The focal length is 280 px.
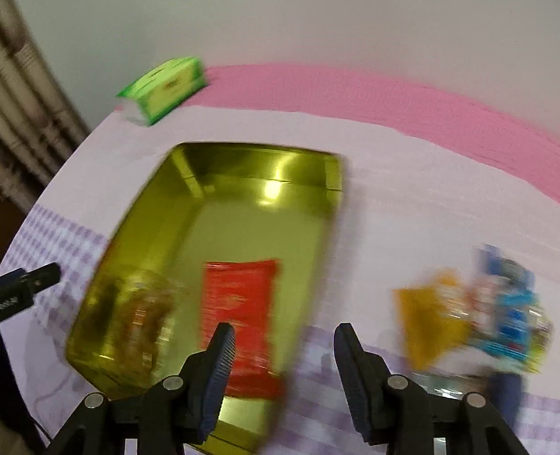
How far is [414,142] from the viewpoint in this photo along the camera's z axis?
0.29 meters

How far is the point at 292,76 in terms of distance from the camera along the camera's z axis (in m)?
0.41

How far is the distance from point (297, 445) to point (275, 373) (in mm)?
57

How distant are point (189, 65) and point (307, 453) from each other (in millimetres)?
528

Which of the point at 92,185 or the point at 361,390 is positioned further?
the point at 92,185

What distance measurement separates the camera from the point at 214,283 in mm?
214

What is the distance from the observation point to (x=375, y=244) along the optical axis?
8.86 inches

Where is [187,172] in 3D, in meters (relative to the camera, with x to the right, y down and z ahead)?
(-0.102, -0.062, 0.290)

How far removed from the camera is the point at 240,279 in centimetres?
21.1

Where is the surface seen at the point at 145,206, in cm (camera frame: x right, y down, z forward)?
(-12.8, -2.2, 24.2)

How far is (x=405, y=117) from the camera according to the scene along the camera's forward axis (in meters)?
0.32

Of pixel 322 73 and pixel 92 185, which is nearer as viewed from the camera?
pixel 92 185

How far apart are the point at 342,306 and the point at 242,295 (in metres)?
0.08

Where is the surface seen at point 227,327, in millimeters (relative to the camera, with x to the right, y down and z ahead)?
(-22, 41, 108)

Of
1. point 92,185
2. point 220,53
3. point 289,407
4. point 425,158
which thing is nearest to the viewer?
point 289,407

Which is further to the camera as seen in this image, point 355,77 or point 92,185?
point 355,77

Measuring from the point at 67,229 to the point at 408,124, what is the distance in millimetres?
474

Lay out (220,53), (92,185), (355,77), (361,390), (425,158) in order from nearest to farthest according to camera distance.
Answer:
1. (361,390)
2. (425,158)
3. (92,185)
4. (355,77)
5. (220,53)

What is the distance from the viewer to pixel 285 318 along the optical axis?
201 millimetres

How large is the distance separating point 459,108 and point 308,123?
0.760 ft

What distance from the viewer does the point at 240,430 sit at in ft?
0.52

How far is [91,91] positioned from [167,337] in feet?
2.95

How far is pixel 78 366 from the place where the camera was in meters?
0.15
